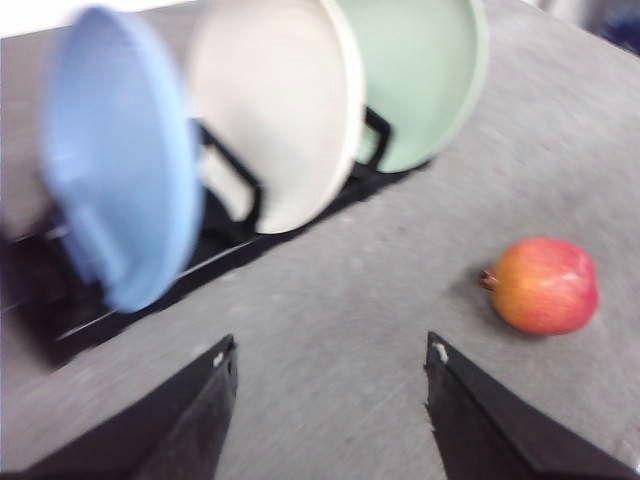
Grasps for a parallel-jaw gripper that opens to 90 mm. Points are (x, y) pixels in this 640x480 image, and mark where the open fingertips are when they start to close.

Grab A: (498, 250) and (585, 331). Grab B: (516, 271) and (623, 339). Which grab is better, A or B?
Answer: A

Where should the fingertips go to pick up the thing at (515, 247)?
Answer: [[495, 254], [594, 323]]

